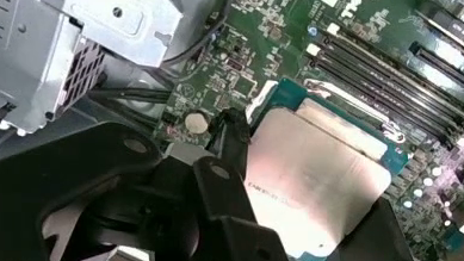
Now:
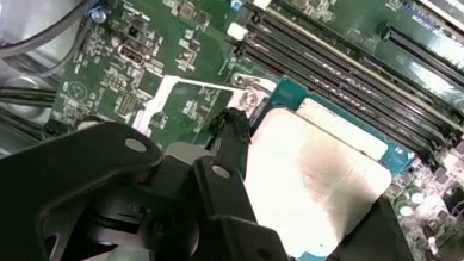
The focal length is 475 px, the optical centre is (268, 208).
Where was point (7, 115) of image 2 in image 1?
[127, 109]
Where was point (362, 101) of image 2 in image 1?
[397, 99]
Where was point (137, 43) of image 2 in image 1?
[237, 56]
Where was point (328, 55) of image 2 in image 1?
[375, 66]
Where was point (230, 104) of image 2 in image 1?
hidden
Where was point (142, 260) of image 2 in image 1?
hidden
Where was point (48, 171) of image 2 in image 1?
on the gripper
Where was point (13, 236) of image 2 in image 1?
on the gripper
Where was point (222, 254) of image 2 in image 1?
on the gripper
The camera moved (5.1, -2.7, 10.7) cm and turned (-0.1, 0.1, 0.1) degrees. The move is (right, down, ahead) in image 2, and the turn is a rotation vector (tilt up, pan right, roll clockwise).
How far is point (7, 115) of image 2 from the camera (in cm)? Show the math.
In image 1: (127, 109)
Lens distortion: small
With the camera's turn undone = (127, 109) rotated by (0.1, -0.1, -0.1) degrees = (126, 108)
Shift in x = 126 − 7 = 119 px
Pixels from centre = 126 − 268 = -142 px
Depth = (focal length × move right − pixels from centre × move ahead) / shift = (475 × 5.1 − (-142) × 10.7) / 119 = (2422.5 − (-1519.4)) / 119 = 3941.9 / 119 = 33.1 cm
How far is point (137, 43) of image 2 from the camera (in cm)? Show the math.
In image 1: (237, 56)
Lens distortion: small
With the camera's turn undone = (237, 56) rotated by (0.1, -0.1, -0.1) degrees = (236, 55)
Shift in x = 236 − 137 = 99 px
Pixels from centre = 236 − 268 = -32 px
Depth = (focal length × move right − pixels from centre × move ahead) / shift = (475 × 5.1 − (-32) × 10.7) / 99 = (2422.5 − (-342.4)) / 99 = 2764.9 / 99 = 27.9 cm
